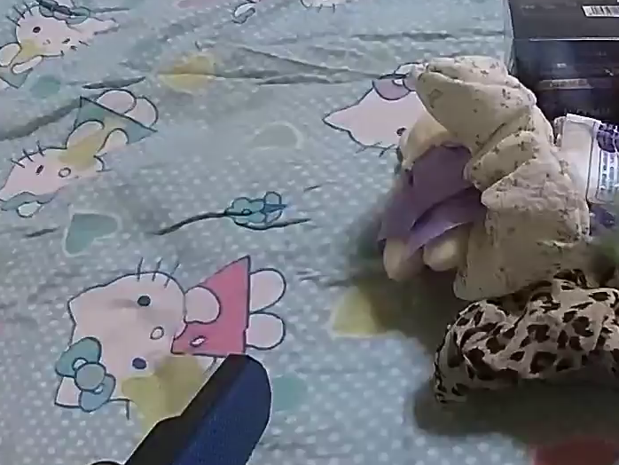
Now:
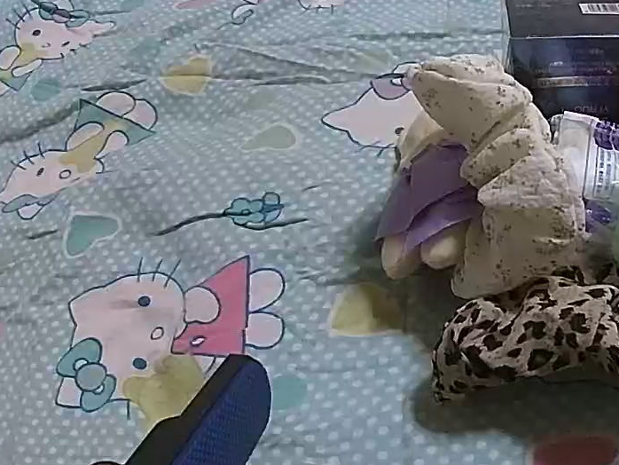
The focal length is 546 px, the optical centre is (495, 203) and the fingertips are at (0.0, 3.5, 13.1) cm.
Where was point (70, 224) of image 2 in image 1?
[70, 222]
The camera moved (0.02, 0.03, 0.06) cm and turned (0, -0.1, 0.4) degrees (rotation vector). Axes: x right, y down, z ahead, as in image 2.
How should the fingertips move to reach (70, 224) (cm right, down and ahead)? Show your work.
In image 1: (70, 222)
Lens distortion: too large to triangulate
Depth ≈ 21.5 cm
Right of the camera ≈ -21.6 cm
Down from the camera ≈ 1.0 cm
From the fingertips = (right, down, depth) − fingertips = (-21.6, 1.0, 21.5) − (0.0, 3.5, 13.1) = (-21.6, -2.5, 8.4) cm
Is that point where the fingertips would close? no
